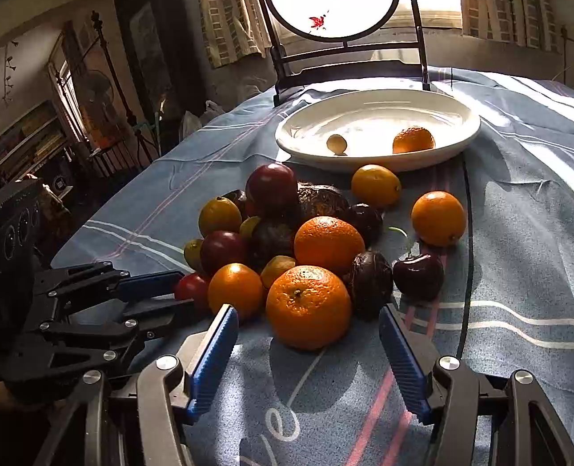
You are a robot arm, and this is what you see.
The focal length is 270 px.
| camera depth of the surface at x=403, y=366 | 3.2 in |
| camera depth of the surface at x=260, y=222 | 8.2 in |
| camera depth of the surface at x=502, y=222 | 6.1 in |
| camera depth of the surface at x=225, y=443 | 4.0 in |
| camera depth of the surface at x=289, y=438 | 3.8 in |
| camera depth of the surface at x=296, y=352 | 5.4 in |
